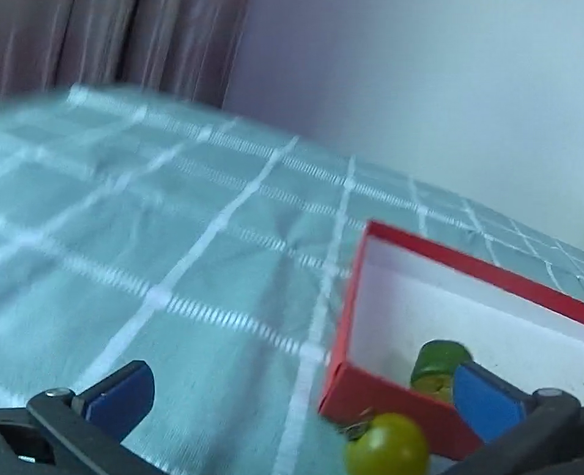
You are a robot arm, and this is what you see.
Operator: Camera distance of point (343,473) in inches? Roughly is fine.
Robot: approximately 7 in
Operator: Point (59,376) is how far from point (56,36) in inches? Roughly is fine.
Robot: approximately 32 in
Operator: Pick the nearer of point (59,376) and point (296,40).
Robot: point (59,376)
